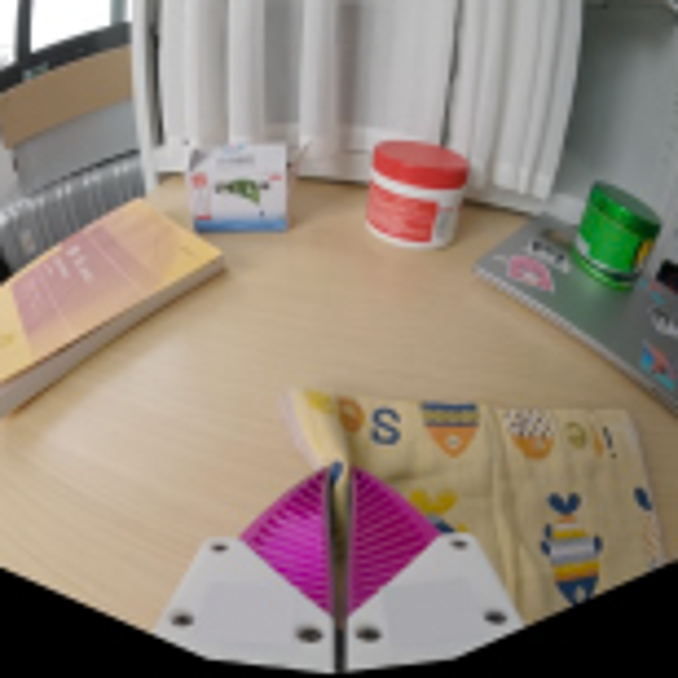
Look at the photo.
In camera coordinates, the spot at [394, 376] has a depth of 253 millimetres.
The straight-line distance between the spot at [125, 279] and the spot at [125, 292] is 19 millimetres.
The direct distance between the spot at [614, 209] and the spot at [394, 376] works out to 278 millimetres.
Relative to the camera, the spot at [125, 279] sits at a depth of 277 millimetres.
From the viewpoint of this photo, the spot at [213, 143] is 376 millimetres away.
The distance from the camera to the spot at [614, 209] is 287 millimetres.
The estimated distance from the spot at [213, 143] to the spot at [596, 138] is 742 millimetres.
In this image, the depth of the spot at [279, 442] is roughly 212 millimetres.
